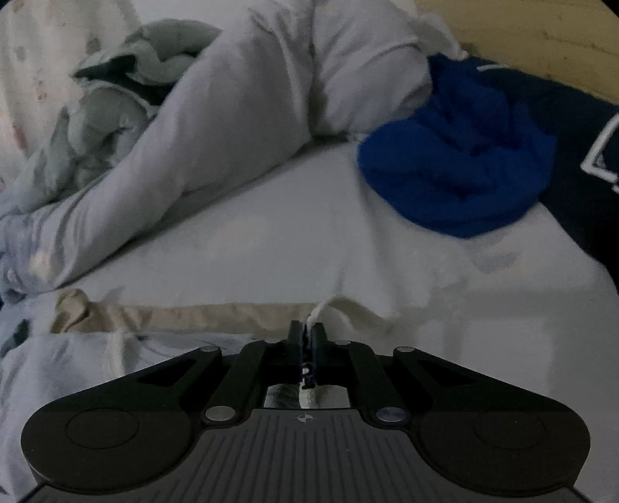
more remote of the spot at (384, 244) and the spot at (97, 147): spot at (97, 147)
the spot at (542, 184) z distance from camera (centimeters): 27.0
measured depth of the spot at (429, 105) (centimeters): 43.3
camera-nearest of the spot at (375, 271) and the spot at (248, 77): spot at (375, 271)
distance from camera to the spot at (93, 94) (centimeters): 36.1
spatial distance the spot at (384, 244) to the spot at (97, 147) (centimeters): 58.0
